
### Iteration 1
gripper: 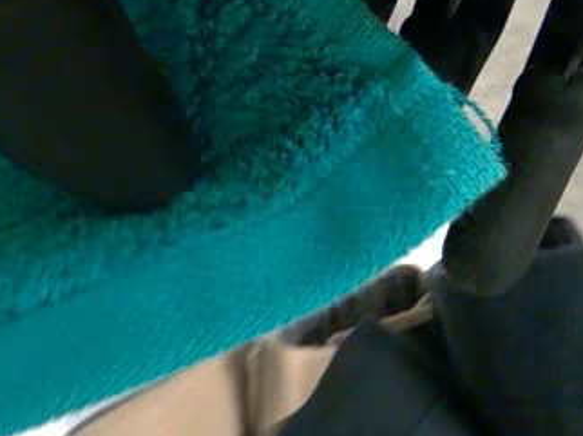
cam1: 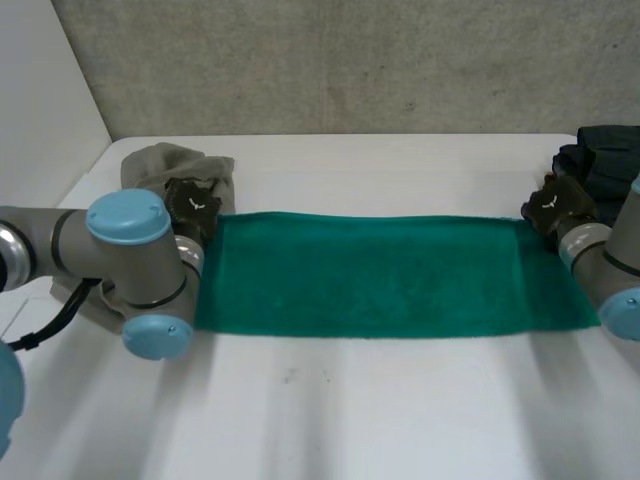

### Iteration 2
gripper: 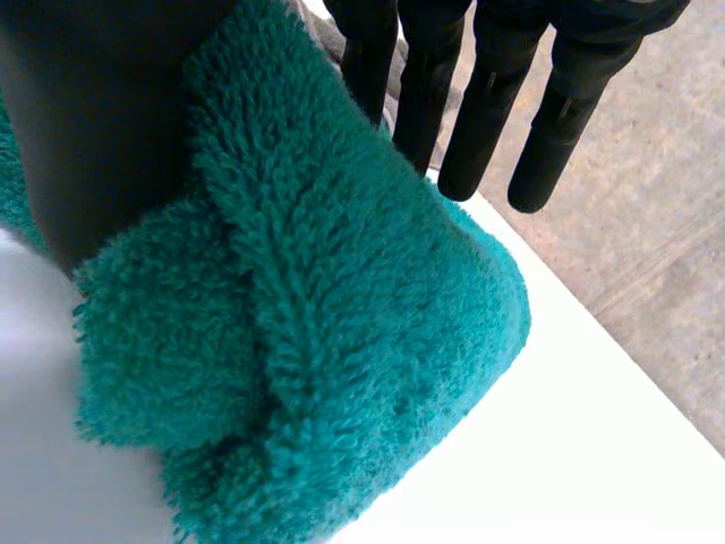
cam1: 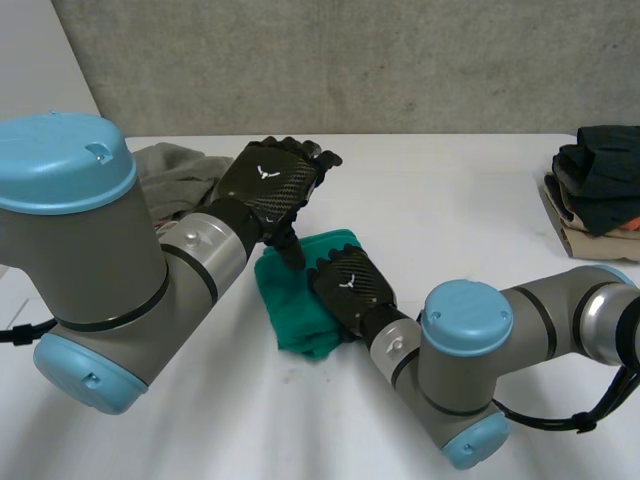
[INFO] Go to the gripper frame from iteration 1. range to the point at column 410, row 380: 19 centimetres
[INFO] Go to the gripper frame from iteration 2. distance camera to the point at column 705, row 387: 51 centimetres
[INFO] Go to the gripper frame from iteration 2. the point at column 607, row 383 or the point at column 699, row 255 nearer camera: the point at column 607, row 383
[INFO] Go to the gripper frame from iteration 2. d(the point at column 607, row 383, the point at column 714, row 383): 25 centimetres
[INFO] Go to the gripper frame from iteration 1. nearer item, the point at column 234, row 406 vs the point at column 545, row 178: the point at column 545, row 178
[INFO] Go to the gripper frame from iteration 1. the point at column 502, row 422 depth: 17 centimetres
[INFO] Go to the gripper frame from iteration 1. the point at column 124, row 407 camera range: 18 centimetres
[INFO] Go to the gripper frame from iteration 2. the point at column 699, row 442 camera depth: 46 centimetres
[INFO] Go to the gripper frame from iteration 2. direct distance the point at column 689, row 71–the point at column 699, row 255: 24 centimetres
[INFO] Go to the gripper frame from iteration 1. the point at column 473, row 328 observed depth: 18 centimetres
